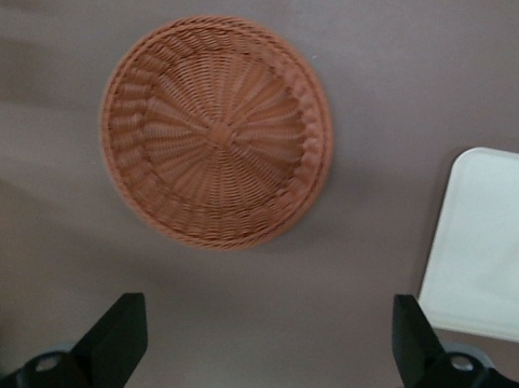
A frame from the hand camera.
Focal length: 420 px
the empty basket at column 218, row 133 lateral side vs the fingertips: Left.
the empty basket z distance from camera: 21.9 in.
